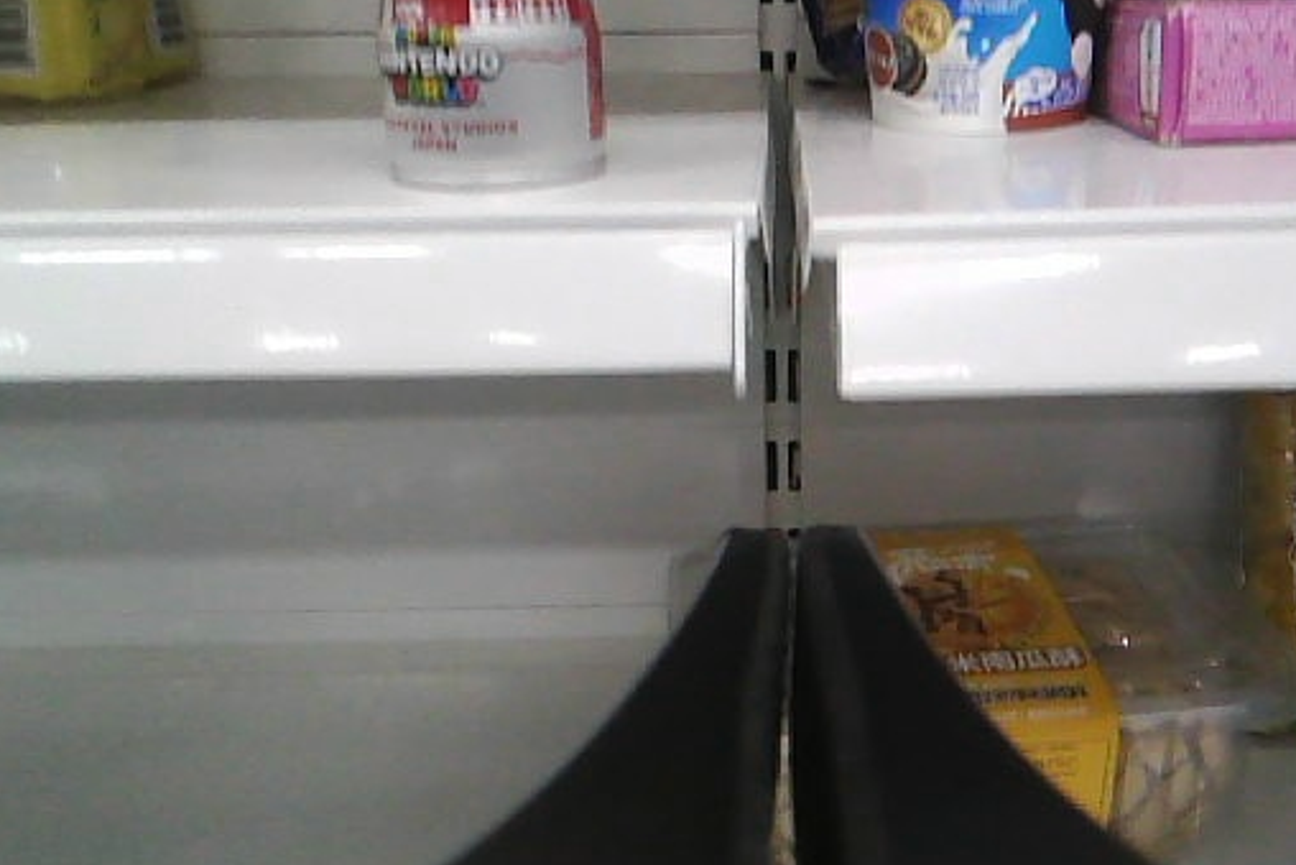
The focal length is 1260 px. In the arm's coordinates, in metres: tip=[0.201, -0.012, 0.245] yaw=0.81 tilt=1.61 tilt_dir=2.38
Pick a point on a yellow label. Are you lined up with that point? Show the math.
Yellow label: at (975, 585)
Where the gripper would land if it went straight down: below the picture
Error right in the picture: about 0.079 m
Error up in the picture: about 0.356 m
Picture right, in the arm's axes = (cos(yaw), sin(yaw)) = (cos(0.81), sin(0.81)) = (0.689, 0.724)
Picture up, in the arm's axes = (-sin(yaw), cos(yaw)) = (-0.724, 0.689)
Move = error right * picture right + error up * picture up = 0.079 * (0.689, 0.724) + 0.356 * (-0.724, 0.689) = (-0.203, 0.302) m
Target = tip + move = (0.201, -0.012) + (-0.203, 0.302) = (-0.002, 0.290) m
Length of the move = sqrt((-0.203)^2 + 0.302^2) = 0.364 m
Lined up (within 0.02 m)? 0.364 >= 0.02, so no
